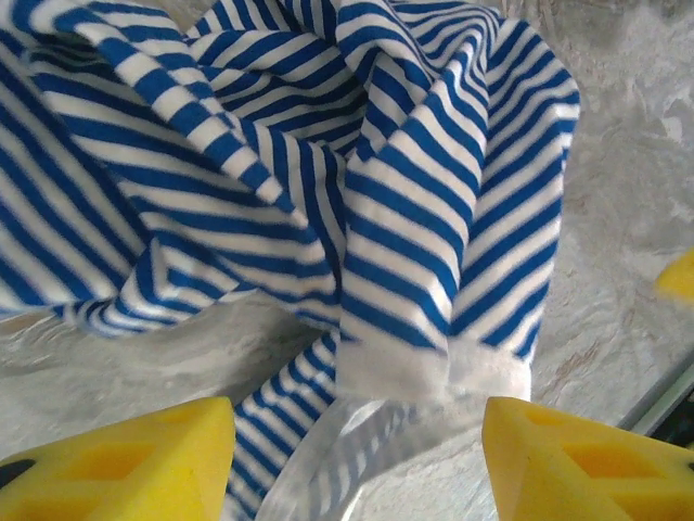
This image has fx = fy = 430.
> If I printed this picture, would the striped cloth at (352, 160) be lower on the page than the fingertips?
no
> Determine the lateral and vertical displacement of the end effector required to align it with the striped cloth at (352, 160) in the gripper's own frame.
0.2cm left, then 4.7cm up
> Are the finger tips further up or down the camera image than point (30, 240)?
down
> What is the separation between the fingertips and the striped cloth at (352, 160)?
6.6cm
